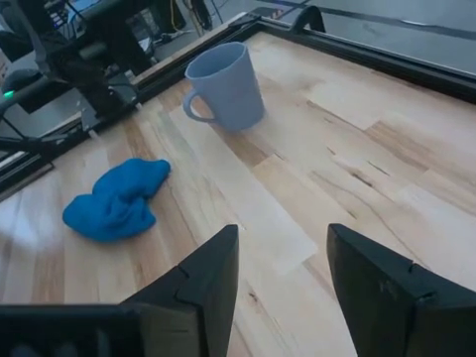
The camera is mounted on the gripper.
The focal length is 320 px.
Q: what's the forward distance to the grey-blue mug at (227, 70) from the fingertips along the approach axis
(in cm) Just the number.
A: 32.7
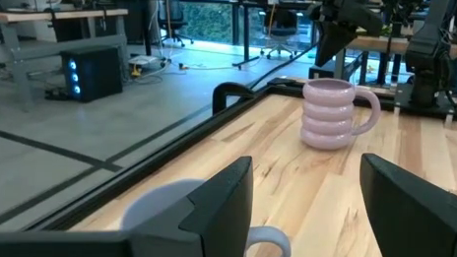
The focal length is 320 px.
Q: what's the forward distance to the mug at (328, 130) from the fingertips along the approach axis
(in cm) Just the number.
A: 38.3
